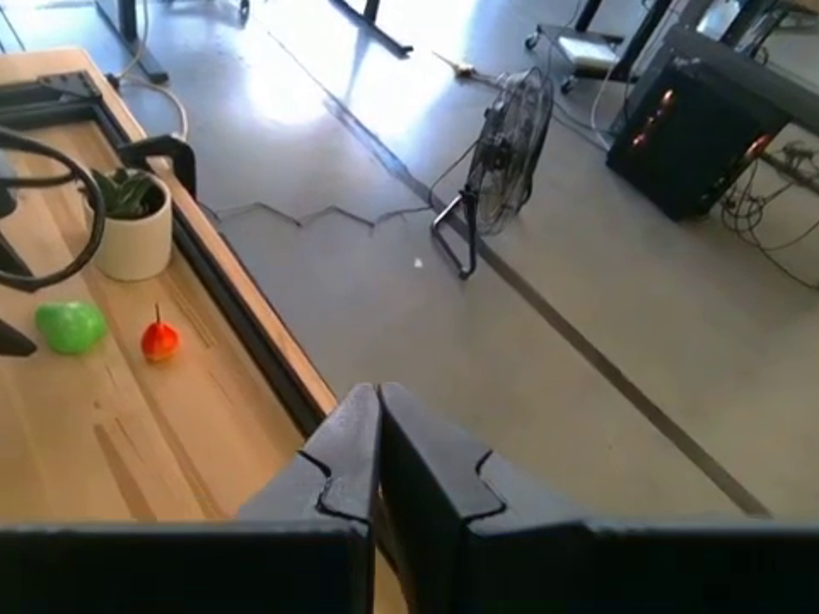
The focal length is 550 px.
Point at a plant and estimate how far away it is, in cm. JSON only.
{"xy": [133, 195], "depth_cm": 49.0}
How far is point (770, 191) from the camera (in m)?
2.678
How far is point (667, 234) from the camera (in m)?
2.373
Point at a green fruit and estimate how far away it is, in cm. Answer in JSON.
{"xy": [72, 324], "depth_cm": 45.8}
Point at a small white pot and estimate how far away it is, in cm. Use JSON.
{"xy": [137, 244], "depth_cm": 49.3}
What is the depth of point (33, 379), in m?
0.440
